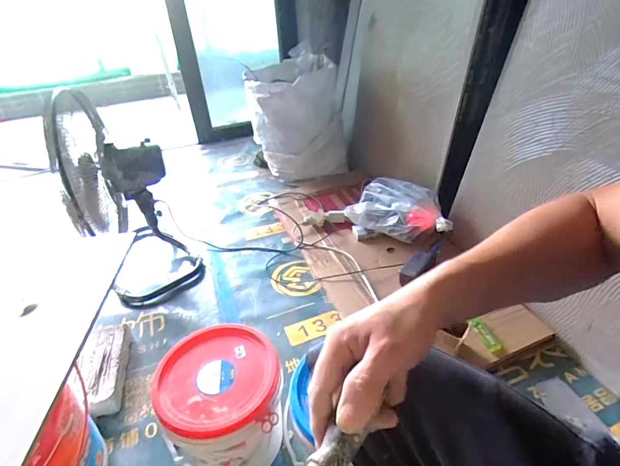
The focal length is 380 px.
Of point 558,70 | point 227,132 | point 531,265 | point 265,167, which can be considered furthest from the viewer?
point 227,132

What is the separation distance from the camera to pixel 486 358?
83.7 cm

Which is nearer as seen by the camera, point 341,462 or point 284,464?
point 341,462

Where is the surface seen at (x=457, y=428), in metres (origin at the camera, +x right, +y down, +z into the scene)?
(0.131, 0.173, 0.336)

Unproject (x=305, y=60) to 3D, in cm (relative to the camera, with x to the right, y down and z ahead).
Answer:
(-1.9, -66.3, 146.0)

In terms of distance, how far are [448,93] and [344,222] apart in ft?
1.73

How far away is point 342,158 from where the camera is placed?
60.07 inches

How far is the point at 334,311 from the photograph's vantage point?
39.26 inches

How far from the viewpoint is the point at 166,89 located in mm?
2600

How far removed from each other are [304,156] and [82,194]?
74.1cm

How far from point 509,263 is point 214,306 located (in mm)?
820

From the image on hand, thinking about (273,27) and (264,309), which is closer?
(264,309)

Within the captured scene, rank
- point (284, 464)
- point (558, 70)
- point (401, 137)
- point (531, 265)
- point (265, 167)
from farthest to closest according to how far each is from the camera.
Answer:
point (265, 167) > point (401, 137) > point (558, 70) > point (284, 464) > point (531, 265)

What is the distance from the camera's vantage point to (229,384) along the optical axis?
2.046ft

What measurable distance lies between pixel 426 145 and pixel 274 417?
1.19m

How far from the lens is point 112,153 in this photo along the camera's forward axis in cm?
96.9

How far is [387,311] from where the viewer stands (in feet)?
0.98

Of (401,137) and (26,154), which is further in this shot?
(26,154)

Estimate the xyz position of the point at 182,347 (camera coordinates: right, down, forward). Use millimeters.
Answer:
(-224, 203, 670)

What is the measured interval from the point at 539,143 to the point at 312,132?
0.84m

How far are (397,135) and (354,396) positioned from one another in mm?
1259

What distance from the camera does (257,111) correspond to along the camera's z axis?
55.19 inches

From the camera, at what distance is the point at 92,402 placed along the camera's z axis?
2.557 ft
